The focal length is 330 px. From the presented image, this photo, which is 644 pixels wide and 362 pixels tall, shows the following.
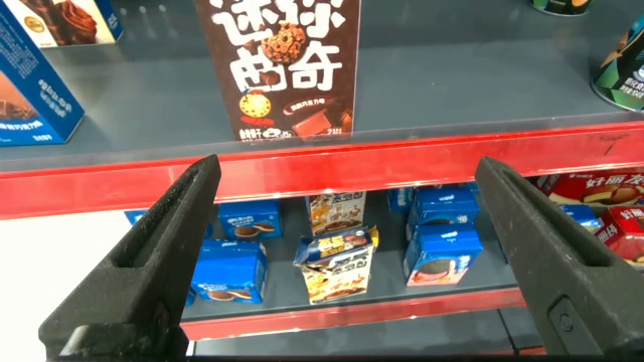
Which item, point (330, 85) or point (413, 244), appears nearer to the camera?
point (330, 85)

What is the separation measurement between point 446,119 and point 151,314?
25.7 centimetres

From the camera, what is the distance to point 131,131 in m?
0.268

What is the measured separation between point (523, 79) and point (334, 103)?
0.197 m

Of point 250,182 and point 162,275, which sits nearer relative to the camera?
point 162,275

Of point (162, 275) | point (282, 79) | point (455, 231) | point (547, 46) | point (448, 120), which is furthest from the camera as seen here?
point (455, 231)

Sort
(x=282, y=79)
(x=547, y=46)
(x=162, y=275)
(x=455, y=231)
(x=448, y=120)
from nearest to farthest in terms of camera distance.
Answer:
(x=162, y=275) < (x=282, y=79) < (x=448, y=120) < (x=547, y=46) < (x=455, y=231)

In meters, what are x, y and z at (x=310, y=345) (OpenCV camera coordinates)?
(-0.027, 0.410, 0.837)

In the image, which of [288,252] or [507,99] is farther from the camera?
[288,252]

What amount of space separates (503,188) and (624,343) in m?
0.053

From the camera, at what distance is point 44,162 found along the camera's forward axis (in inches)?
9.78

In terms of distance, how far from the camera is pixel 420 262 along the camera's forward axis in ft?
1.759

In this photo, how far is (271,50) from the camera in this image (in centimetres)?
20.1

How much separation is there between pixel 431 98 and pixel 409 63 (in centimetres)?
5.4

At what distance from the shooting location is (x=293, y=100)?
9.01 inches

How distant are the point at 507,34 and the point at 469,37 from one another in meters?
0.044

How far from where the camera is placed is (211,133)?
265 millimetres

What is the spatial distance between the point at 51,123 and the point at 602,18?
567 mm

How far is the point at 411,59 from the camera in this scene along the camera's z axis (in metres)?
0.323

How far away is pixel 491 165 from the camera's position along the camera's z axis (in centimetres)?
11.6

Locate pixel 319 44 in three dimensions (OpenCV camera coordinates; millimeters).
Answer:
(-1, -86, 200)

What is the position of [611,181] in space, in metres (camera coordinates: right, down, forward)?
(0.546, -0.008, 0.610)

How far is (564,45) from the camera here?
0.340 meters
